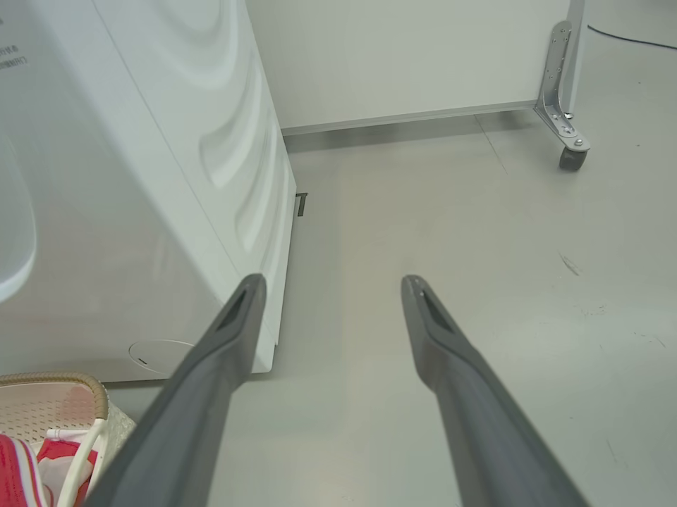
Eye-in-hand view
Input: hey which is further back, point (474, 158) or point (640, 353)
Output: point (474, 158)
Input: hey which is further back, point (101, 238) or point (88, 417)
Output: point (88, 417)
Input: hey which is further back, point (281, 251) or point (630, 451)
Output: point (281, 251)
Input: Could you work out the distance between point (630, 451) and point (474, 158) (inches)? Just the number.
Output: 23
Input: Distance from point (101, 238) to point (88, 417) (inches)? Just the number.
Output: 11
